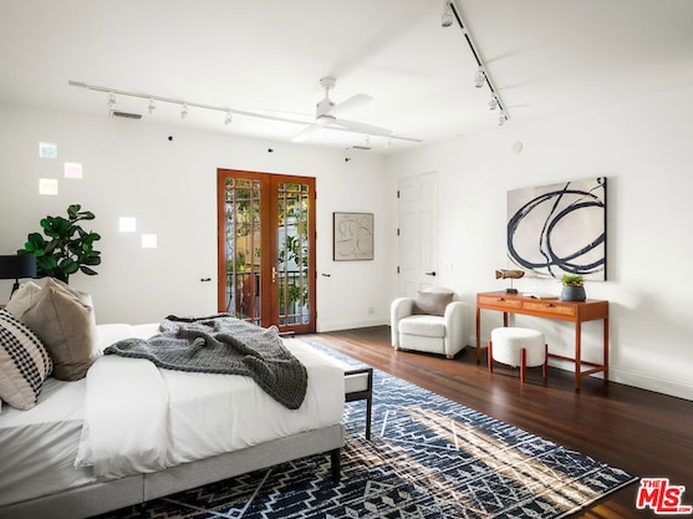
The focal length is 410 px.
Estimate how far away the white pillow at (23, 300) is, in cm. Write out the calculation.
Edges: (36, 283), (10, 314)
True span ~ 22.6 cm
Span in pixels = sqrt((36 - 10)**2 + (314 - 283)**2) = 40 px
Distance = focal length * true span / span in pixels = 410 * 22.6 / 40 = 231.7 cm
